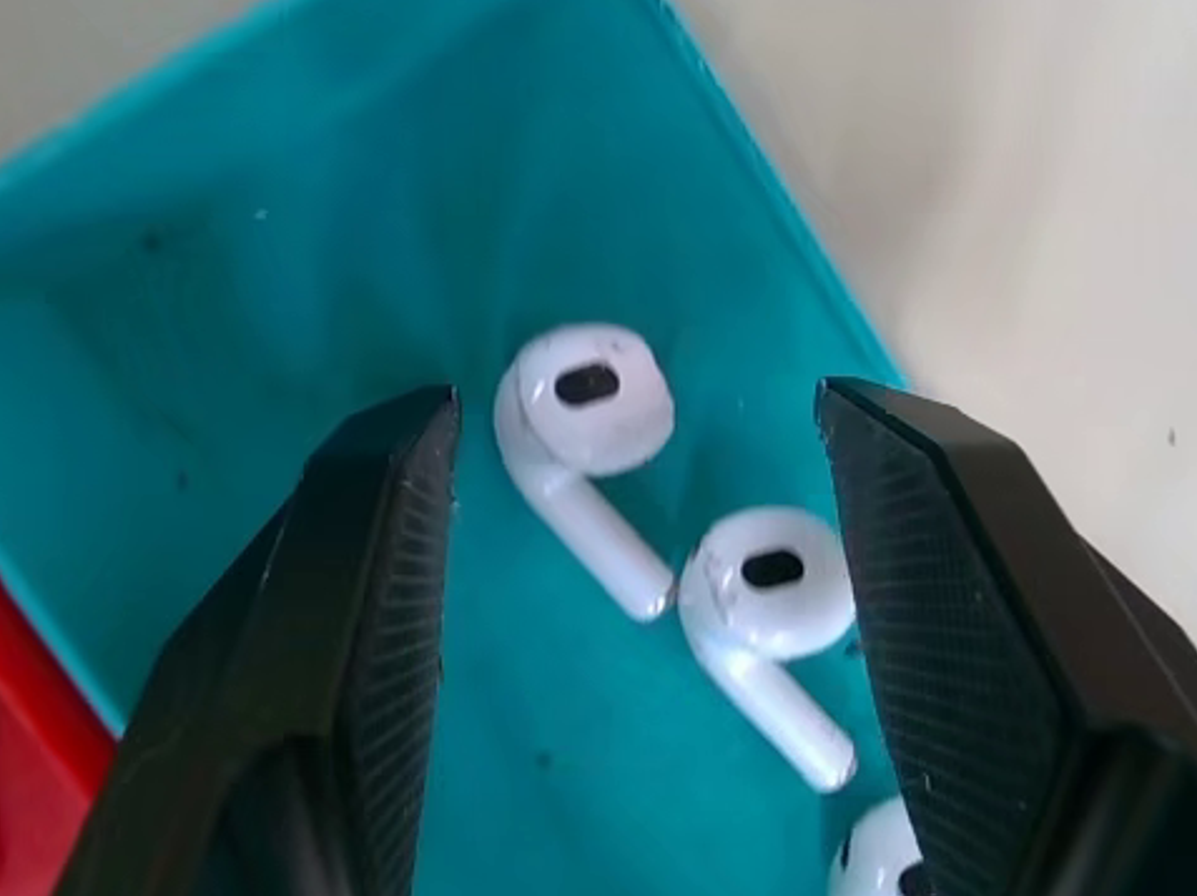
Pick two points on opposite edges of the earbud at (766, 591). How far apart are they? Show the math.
Actual size: about 2.6 cm
Edge pixels: (766, 508), (766, 736)
Size in the image = 736 - 508 = 228 px
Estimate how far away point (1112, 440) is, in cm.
12.9
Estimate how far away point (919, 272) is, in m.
0.123
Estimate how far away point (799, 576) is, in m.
0.105
